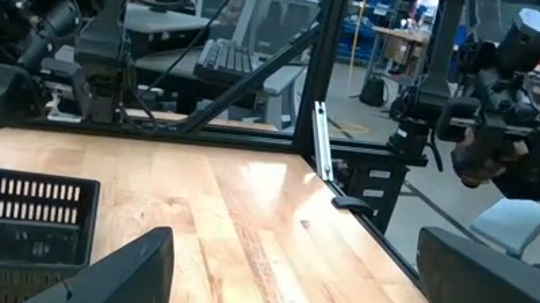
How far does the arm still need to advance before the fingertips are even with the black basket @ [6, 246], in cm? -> Roughly 25.8 cm ahead of the tips.
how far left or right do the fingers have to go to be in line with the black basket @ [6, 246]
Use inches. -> 9.6 in left to line up with the black basket @ [6, 246].
